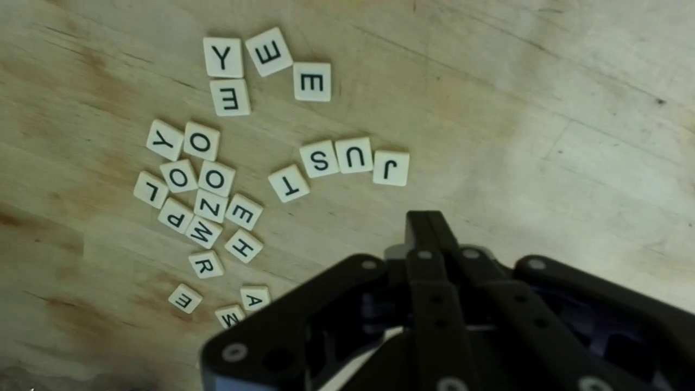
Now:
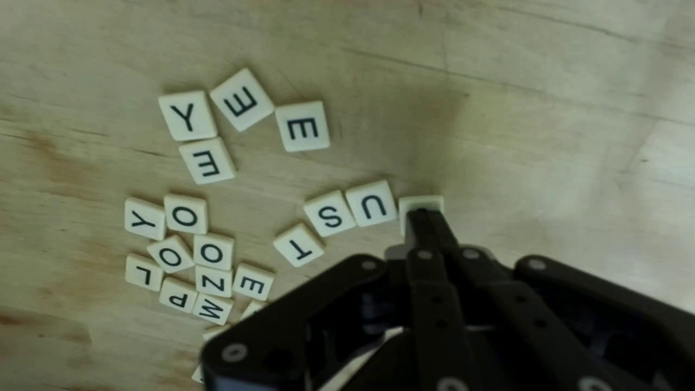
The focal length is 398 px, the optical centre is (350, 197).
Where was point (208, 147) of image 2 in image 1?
[233, 86]
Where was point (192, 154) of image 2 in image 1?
[219, 89]
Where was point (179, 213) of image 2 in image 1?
[196, 138]
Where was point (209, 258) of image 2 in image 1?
[211, 183]
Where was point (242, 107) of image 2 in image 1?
[268, 57]
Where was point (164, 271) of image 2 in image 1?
[169, 190]
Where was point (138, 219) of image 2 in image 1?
[159, 139]
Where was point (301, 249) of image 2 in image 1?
[290, 186]
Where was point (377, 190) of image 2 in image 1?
[360, 143]
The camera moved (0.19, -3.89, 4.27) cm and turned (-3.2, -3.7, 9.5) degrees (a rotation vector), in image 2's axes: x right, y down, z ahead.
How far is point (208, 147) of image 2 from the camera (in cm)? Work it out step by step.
Same point in image 1: (233, 86)
Lens distortion: small
Without the rotation = (233, 86) rotated by (3.2, 3.7, -9.5) degrees = (240, 83)
Parallax in y = 83 − 147 = -64 px
Pixels from centre = 83 − 197 = -114 px
Depth = (focal length × move down − pixels from centre × move ahead) ÷ parallax = (398 × (-3.89) − (-114) × 4.27) ÷ (-64) = (-1548.22 − (-486.78)) ÷ (-64) = -1061.44 ÷ (-64) = 16.6 cm
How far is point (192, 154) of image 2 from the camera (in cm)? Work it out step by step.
Same point in image 1: (219, 89)
Lens distortion: small
Without the rotation = (219, 89) rotated by (3.2, 3.7, -9.5) degrees = (227, 88)
Parallax in y = 88 − 154 = -66 px
Pixels from centre = 88 − 197 = -109 px
Depth = (focal length × move down − pixels from centre × move ahead) ÷ parallax = (398 × (-3.89) − (-109) × 4.27) ÷ (-66) = (-1548.22 − (-465.43)) ÷ (-66) = -1082.79 ÷ (-66) = 16.4 cm
